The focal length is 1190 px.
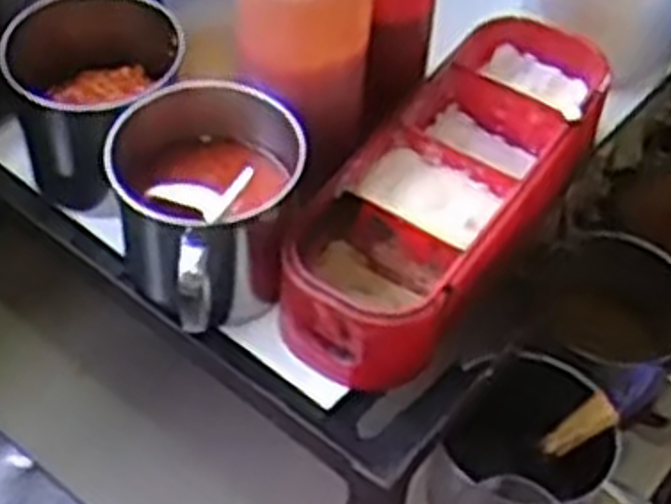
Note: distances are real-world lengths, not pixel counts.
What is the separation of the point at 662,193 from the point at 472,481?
328 mm

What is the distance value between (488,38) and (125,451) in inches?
18.23

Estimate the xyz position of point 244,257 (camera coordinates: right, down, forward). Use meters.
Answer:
(-0.058, 0.003, 0.761)

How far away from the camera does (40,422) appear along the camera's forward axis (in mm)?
1054

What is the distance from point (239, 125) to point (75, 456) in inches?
15.85

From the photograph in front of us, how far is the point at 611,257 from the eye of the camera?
98.4 cm

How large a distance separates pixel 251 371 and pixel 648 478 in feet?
1.32

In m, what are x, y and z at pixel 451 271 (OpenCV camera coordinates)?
(0.074, 0.012, 0.770)

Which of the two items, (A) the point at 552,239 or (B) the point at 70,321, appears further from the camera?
(B) the point at 70,321

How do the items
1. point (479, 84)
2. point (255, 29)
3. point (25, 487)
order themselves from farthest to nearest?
point (25, 487) → point (479, 84) → point (255, 29)

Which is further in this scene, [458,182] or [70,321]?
[70,321]

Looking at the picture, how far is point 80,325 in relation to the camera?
103.1 cm

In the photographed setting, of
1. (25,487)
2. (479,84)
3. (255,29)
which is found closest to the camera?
(255,29)

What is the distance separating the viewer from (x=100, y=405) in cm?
102.7

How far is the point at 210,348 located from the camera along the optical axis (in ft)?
2.52

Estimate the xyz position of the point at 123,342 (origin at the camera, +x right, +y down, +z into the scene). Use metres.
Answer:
(-0.181, 0.077, 1.016)

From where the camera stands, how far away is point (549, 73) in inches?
35.06

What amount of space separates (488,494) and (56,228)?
35.3 centimetres

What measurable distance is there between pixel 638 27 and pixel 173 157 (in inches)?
15.26

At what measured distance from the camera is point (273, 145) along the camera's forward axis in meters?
0.80

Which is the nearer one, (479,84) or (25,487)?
(479,84)

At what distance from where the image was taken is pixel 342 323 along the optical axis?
2.384 ft

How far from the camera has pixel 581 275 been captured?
982 millimetres
